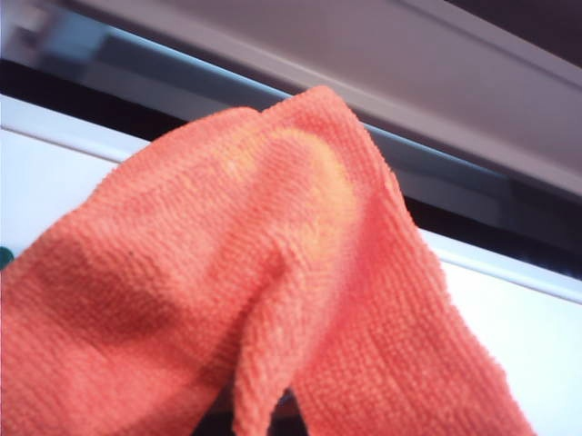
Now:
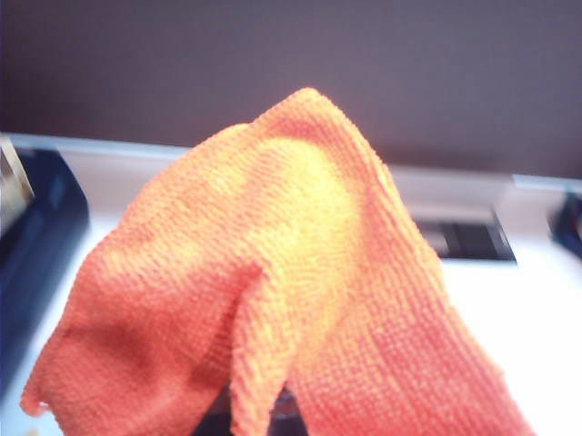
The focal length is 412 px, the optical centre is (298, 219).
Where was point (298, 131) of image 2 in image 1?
moved
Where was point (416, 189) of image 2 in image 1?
[536, 110]
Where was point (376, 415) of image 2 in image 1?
moved
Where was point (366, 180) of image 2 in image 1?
moved
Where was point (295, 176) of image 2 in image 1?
moved
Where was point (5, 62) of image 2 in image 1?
out of view
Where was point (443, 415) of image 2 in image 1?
moved
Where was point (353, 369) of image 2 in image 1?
moved
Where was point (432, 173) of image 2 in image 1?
out of view
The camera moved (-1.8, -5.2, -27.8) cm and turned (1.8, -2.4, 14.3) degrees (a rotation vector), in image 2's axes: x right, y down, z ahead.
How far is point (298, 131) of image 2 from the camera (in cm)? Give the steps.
Same point in image 1: it moved, so can't triangulate
Depth by eye: about 13.0 cm
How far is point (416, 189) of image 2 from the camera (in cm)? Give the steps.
Same point in image 1: (536, 110)
Lens distortion: small
With the camera's turn undone = (536, 110) rotated by (-1.8, 2.4, -14.3) degrees = (523, 63)
Shift in y = 63 - 189 = -126 px
Pixels from centre = 63 - 219 = -156 px
Depth = (focal length * move down - pixels from centre * move ahead) / shift = (412 * (-5.2) - (-156) * (-27.8)) / (-126) = (-2142.4 - 4336.8) / (-126) = -6479.2 / (-126) = 51.4 cm
